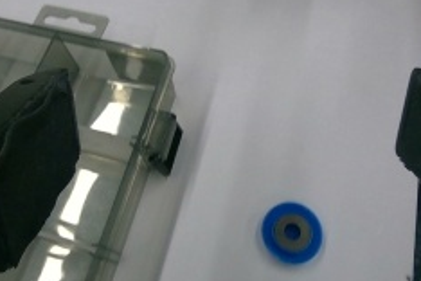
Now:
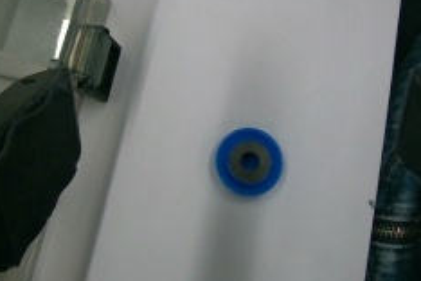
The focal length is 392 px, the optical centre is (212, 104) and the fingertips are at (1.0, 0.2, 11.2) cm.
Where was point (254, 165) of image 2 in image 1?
[296, 236]
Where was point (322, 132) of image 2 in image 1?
[358, 209]
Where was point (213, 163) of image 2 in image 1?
[259, 232]
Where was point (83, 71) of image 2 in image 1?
[155, 147]
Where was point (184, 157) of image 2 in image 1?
[233, 226]
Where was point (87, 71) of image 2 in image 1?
[157, 147]
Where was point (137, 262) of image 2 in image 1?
out of view
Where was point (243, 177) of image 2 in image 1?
[286, 246]
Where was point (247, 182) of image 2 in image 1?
[290, 251]
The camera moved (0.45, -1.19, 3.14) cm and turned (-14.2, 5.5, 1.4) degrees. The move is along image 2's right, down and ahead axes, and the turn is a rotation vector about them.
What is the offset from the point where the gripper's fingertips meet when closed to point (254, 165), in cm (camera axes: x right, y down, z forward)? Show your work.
Match in image 1: (296, 236)
Lens distortion: small
Without the rotation = (296, 236) rotated by (14.2, -5.5, -1.4) degrees = (256, 132)
Shift in y = 132 - 165 = -33 px
Pixels from centre = 132 - 104 = 28 px
Depth = (focal length * move down - pixels from centre * move ahead) / shift = (392 * (-1.19) - 28 * 3.14) / (-33) = (-466.48 - 87.92) / (-33) = -554.4 / (-33) = 16.8 cm
Right of the camera = (x - centre x) * depth / focal length = (254 - 212) * 16.8 / 392 = 1.8 cm
Down from the camera = (y - centre y) * depth / focal length = (165 - 104) * 16.8 / 392 = 2.6 cm
From the fingertips = (right, down, depth) - fingertips = (1.8, 2.6, 16.8) - (1.0, 0.2, 11.2) = (0.8, 2.4, 5.6) cm
Between the fingers? no
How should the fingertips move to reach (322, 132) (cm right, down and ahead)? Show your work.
Match in image 1: (358, 209)
Lens distortion: small
Without the rotation = (358, 209) rotated by (14.2, -5.5, -1.4) degrees = (314, 105)
Shift in y = 105 - 132 = -27 px
Pixels from centre = 105 - 104 = 1 px
Depth = (focal length * move down - pixels from centre * move ahead) / shift = (392 * (-1.19) - 1 * 3.14) / (-27) = (-466.48 - 3.14) / (-27) = -469.62 / (-27) = 17.4 cm
Right of the camera = (x - centre x) * depth / focal length = (322 - 212) * 17.4 / 392 = 4.9 cm
Down from the camera = (y - centre y) * depth / focal length = (132 - 104) * 17.4 / 392 = 1.2 cm
From the fingertips = (right, down, depth) - fingertips = (4.9, 1.2, 17.4) - (1.0, 0.2, 11.2) = (3.9, 1.0, 6.2) cm
Between the fingers? no
